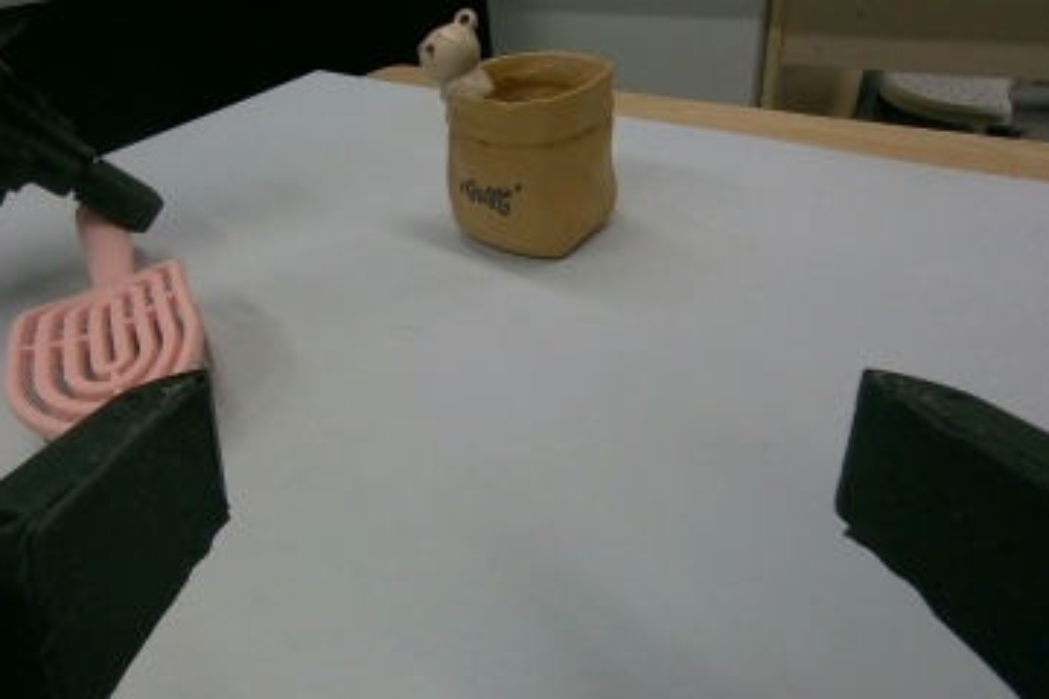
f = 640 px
> What does the holder measure across?
7.5 cm wide.
> How far does the camera sit from the hairbrush?
Roughly 26.1 cm from the viewpoint.
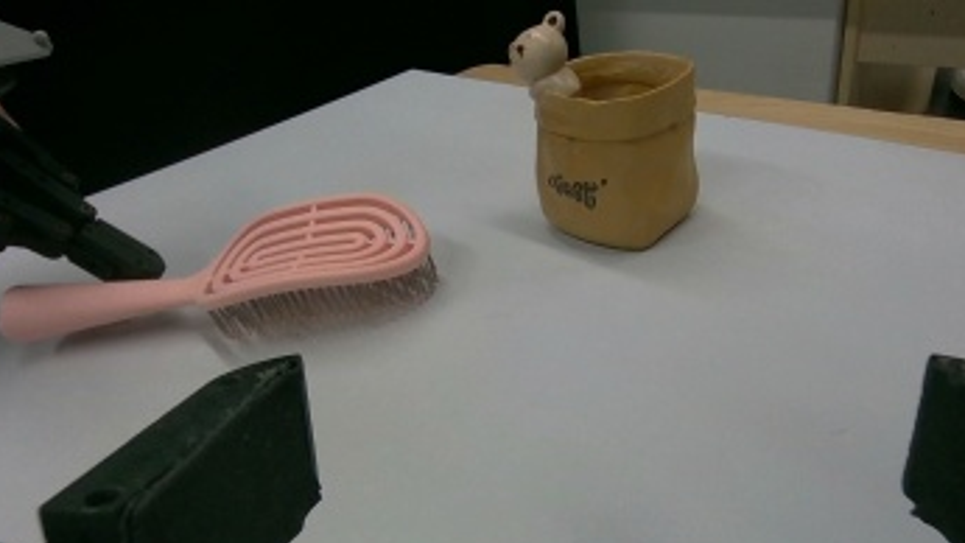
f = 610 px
> What does the pot measure across?
7.5 cm wide.
> How far does the camera sit from the hairbrush?
Roughly 29.8 cm from the viewpoint.
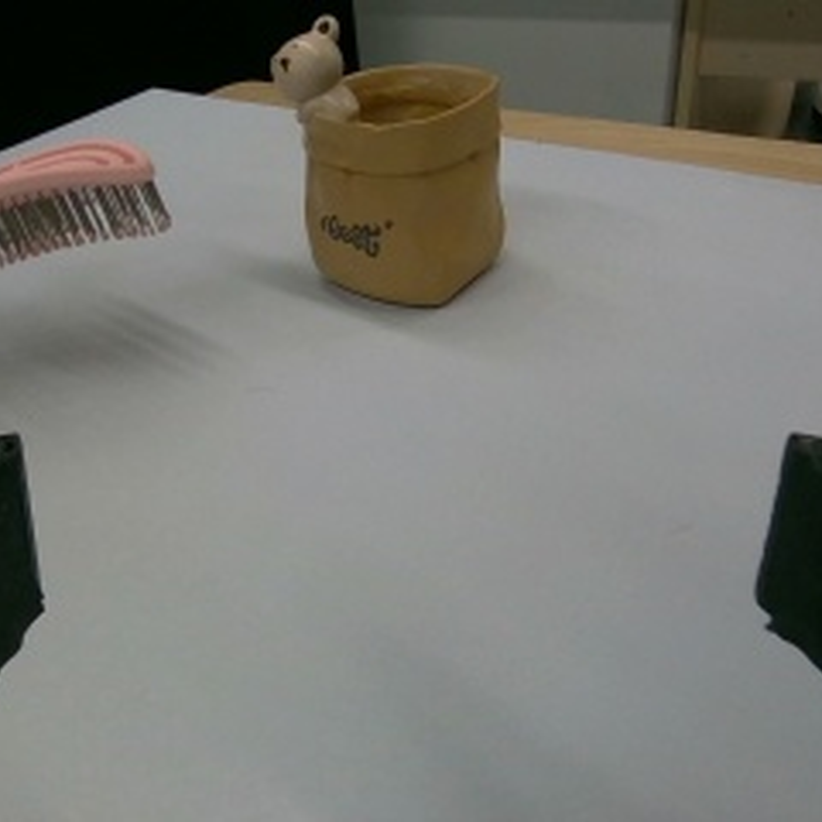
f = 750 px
> What does the tan cup measure across?
7.6 cm wide.
> How far does the camera sit from the hairbrush?
Roughly 27.4 cm from the viewpoint.
